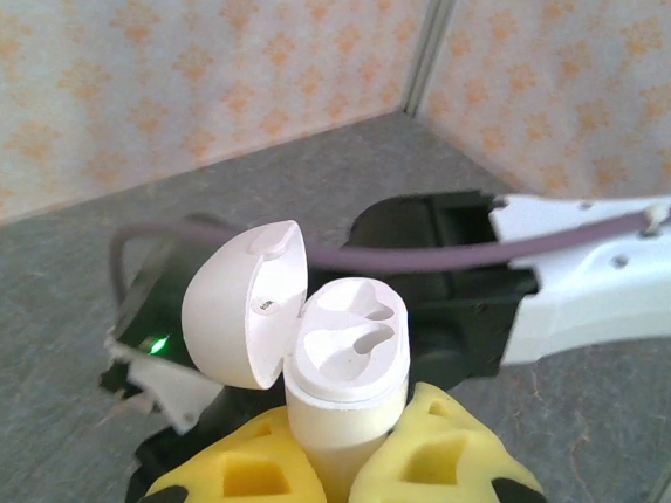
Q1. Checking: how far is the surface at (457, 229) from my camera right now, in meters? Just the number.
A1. 0.204

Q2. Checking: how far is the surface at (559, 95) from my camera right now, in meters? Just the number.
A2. 0.776

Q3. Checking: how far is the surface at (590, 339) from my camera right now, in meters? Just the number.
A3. 0.195

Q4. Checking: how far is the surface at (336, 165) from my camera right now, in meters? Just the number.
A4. 0.799

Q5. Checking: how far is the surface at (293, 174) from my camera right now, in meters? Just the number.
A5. 0.758

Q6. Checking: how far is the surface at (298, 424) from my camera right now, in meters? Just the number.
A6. 0.074

